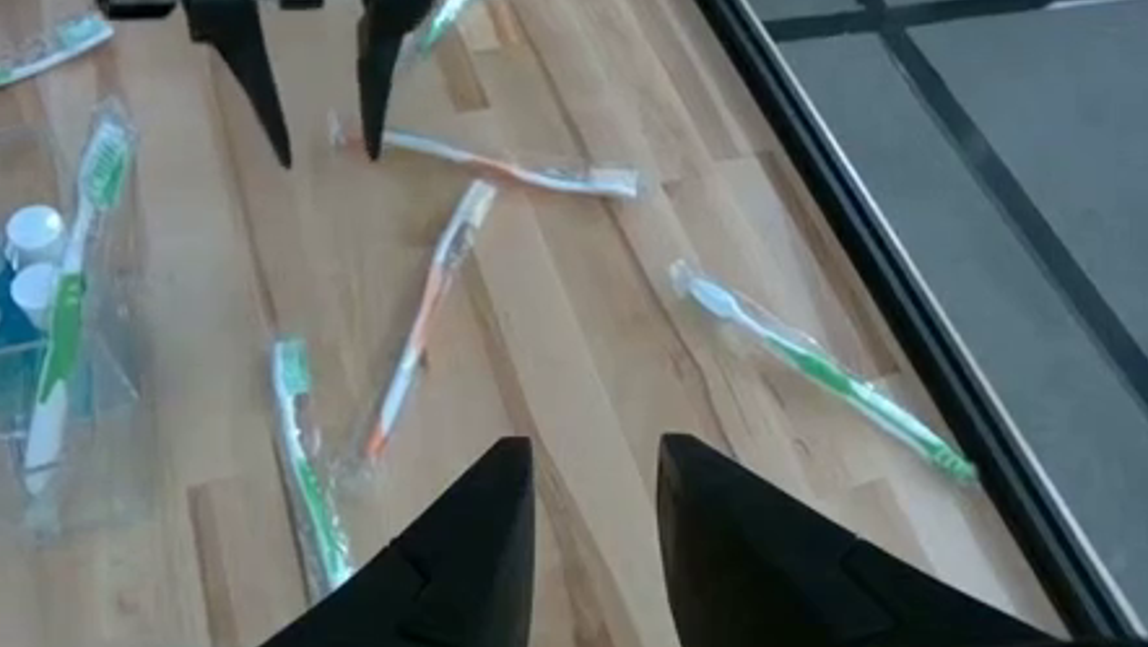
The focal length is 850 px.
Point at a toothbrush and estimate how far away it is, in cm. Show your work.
Position in the image: (728, 307)
Edges: (674, 268), (975, 472)
Size in pixels = √((975 − 674)² + (472 − 268)²) = 364 px
Actual size ≈ 19.9 cm
Depth = focal length × actual size / size in pixels = 850 × 19.9 / 364 = 46.5 cm
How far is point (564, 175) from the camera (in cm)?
53.1
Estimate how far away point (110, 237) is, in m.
0.470
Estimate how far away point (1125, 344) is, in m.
1.605
